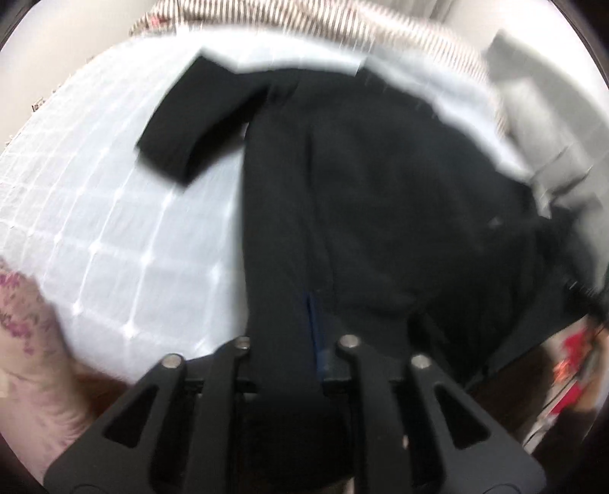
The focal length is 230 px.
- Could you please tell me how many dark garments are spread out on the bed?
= One
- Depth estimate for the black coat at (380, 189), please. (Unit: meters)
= 0.242
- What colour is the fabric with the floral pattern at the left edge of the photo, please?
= Pink
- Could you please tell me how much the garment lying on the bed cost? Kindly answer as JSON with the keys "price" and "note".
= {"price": null, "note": "The photo can't show what the garment cost."}
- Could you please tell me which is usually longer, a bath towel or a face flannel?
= A bath towel
